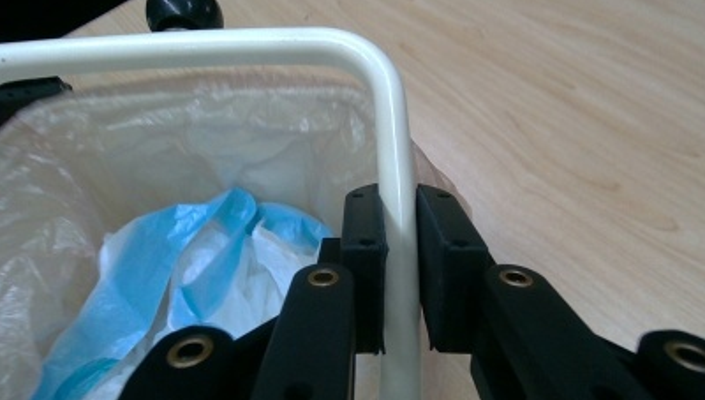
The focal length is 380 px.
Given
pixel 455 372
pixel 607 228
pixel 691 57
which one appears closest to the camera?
pixel 455 372

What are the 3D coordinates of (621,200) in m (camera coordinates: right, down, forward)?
(0.188, 0.000, 0.262)

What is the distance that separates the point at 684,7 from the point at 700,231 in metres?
0.226

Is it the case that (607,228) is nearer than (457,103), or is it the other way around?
(607,228)

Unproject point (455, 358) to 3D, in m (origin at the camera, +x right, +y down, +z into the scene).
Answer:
(0.062, 0.095, 0.228)

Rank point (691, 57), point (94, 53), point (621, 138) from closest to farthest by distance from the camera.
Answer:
point (94, 53)
point (621, 138)
point (691, 57)

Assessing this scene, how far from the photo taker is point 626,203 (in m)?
0.261

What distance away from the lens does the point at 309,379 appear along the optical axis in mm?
50

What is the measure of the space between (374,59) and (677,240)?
254 millimetres

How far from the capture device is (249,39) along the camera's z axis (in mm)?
126

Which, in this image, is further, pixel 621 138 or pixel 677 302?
pixel 621 138

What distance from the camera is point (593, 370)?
0.164 ft

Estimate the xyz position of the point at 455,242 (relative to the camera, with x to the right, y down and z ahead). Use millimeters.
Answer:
(21, 8, 76)

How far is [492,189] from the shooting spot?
0.904 ft

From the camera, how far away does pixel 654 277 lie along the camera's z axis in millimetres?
237

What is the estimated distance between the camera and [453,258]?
74mm

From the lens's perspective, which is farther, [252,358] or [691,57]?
[691,57]

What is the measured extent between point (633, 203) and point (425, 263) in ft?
0.813

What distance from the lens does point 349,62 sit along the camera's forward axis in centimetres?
12.1

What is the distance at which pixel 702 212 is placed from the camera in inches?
9.96

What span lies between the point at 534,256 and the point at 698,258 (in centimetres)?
10.2

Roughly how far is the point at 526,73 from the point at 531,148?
78mm

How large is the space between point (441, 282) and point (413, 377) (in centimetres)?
2.5
